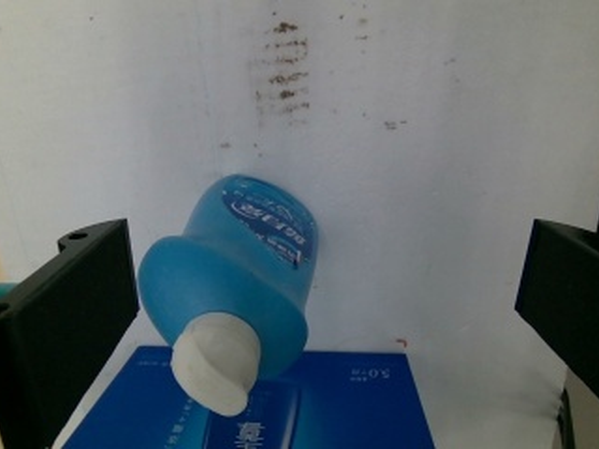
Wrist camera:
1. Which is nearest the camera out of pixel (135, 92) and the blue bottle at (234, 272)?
blue bottle at (234, 272)
